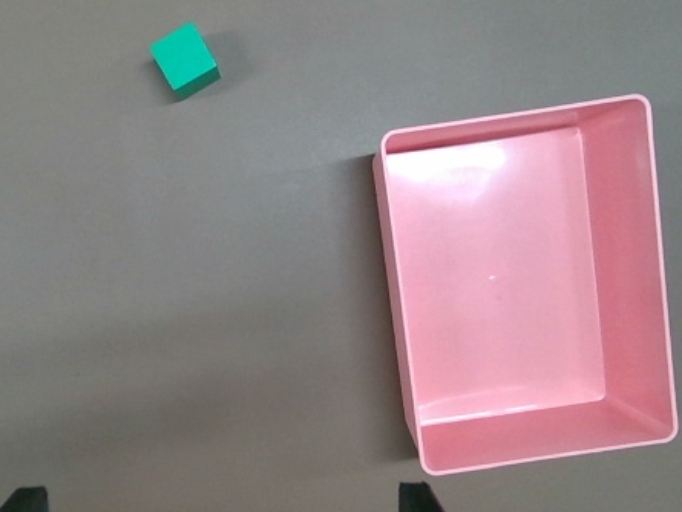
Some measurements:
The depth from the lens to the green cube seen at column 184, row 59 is 0.567 metres.
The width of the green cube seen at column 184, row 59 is 0.047 metres.
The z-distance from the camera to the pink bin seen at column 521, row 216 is 0.625 metres.
